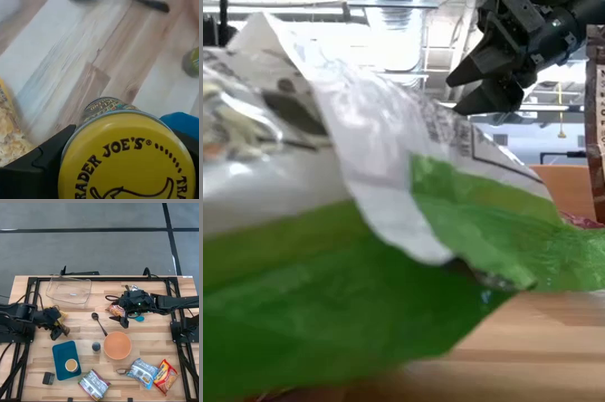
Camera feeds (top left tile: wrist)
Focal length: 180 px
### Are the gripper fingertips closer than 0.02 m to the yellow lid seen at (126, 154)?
no

